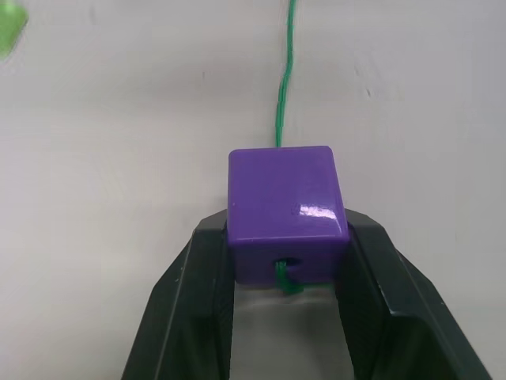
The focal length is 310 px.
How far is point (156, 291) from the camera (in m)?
0.063
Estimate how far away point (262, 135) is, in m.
0.122
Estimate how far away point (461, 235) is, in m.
0.104
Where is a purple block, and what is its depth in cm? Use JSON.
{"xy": [287, 215], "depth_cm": 7.5}
